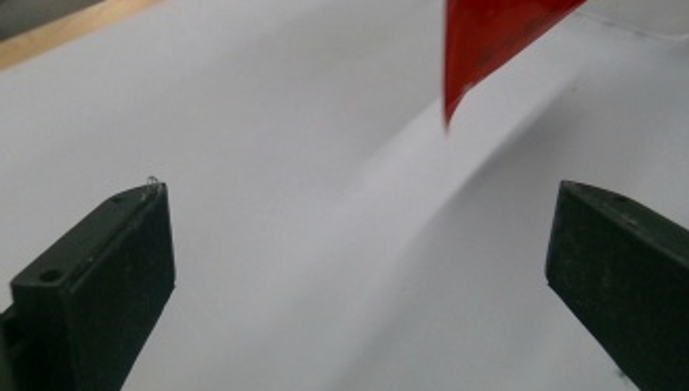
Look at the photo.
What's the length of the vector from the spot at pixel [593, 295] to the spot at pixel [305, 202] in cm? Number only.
17.5
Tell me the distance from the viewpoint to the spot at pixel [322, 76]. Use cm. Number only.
32.6
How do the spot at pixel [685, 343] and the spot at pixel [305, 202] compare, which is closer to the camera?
spot at pixel [685, 343]
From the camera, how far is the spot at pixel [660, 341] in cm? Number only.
7.5
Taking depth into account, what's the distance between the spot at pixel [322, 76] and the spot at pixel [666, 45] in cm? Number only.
26.3
